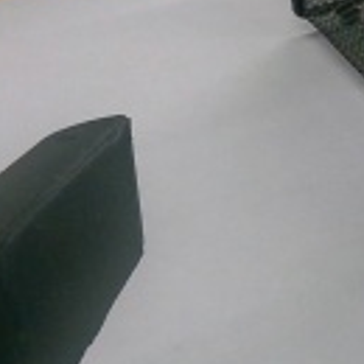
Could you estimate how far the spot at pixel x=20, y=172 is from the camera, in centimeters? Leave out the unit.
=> 9.2
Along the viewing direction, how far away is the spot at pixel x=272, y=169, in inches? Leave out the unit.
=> 9.4
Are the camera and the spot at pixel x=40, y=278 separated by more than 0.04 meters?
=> Yep
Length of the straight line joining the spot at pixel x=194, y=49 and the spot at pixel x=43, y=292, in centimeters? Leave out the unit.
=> 26.7
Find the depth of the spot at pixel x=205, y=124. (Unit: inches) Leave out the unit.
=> 10.8
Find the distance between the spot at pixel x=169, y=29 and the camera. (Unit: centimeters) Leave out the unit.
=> 35.9
